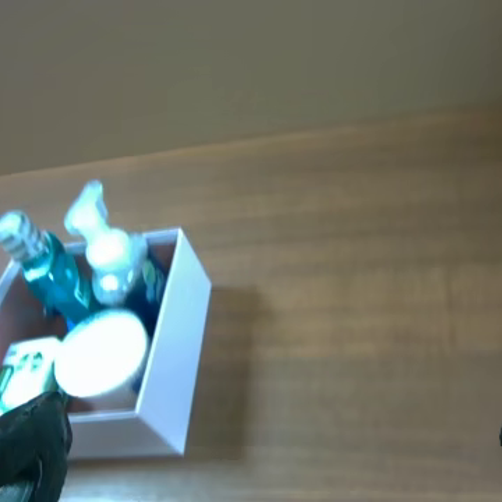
Operator: Give an estimate of the overall length of the teal bottle. I need it in cm. No need to be exact. Tell me briefly.
Robot: I'd guess 11 cm.
Operator: how wide the teal bottle is in cm? No need to be exact. Tell me briefly.
Robot: About 4 cm across.
Operator: What's the depth to the round white-lidded jar in cm? No need to be exact. Tell me briefly.
Robot: The depth is 38 cm.
